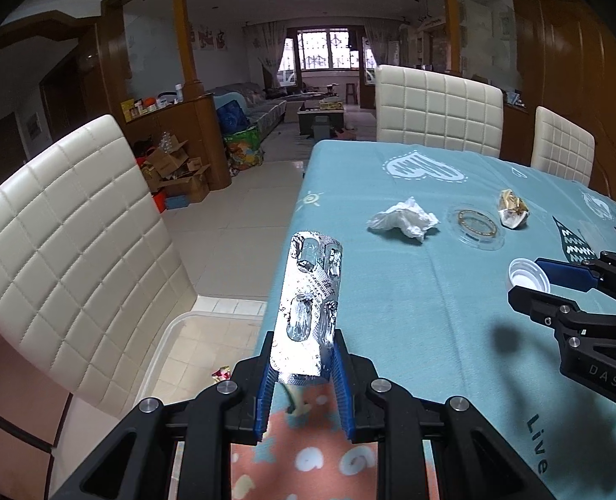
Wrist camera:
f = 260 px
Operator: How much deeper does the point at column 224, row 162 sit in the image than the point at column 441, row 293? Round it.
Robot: 2.0 m
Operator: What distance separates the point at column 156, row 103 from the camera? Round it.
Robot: 1.8 m
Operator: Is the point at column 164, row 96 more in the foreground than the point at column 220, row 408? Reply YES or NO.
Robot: NO
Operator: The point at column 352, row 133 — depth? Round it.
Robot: 3.2 m
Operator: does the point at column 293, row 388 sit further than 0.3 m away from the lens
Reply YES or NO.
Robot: NO
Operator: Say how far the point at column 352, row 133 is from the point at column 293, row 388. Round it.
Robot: 3.5 m
